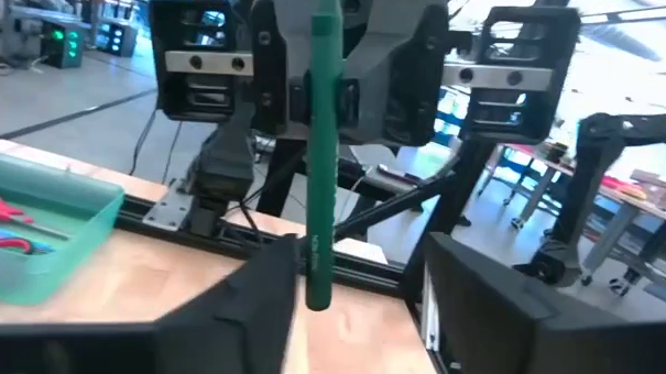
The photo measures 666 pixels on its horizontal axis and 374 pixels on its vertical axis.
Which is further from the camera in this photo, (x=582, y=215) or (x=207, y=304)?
(x=582, y=215)

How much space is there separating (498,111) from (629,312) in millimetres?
4033

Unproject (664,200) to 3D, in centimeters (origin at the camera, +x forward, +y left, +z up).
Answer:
(344.7, -323.1, -13.5)

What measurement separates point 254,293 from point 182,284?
44.7 cm

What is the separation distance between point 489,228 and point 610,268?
3.926 feet

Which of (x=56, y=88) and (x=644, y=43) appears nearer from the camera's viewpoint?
(x=56, y=88)

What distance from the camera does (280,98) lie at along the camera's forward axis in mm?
149

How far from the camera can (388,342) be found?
50.2 cm

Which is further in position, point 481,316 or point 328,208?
point 328,208

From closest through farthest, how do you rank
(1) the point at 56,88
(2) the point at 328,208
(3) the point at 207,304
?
(3) the point at 207,304, (2) the point at 328,208, (1) the point at 56,88

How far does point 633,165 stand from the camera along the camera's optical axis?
383.0 cm

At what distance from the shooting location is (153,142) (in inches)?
122.61

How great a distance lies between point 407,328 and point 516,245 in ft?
12.819

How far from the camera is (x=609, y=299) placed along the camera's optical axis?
3.244 metres

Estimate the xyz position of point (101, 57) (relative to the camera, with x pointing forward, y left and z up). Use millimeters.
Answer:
(5112, 3351, 1873)

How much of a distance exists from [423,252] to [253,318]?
22.15 inches

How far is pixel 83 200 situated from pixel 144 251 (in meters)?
0.114

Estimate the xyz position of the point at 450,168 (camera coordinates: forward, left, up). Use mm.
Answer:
(545, -180, 28)

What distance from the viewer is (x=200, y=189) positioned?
1.724 ft

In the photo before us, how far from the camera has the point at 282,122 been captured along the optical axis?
0.153 metres

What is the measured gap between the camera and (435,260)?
0.328 feet

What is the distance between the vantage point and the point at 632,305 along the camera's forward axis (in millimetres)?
3249

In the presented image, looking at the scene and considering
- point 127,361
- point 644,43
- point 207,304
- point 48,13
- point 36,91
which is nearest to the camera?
point 127,361
